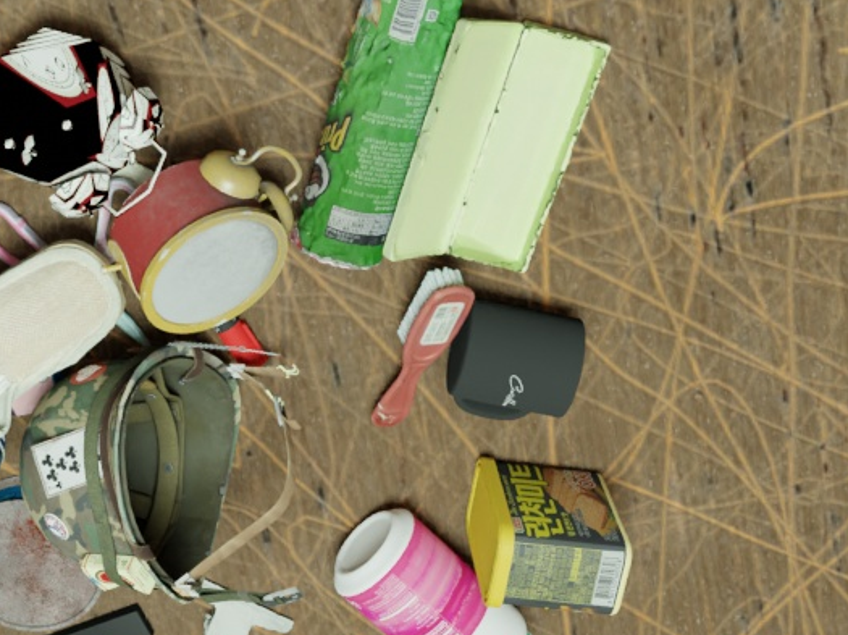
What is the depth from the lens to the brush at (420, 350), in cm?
115.3
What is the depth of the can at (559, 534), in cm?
116.9
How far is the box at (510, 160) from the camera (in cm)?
108.7
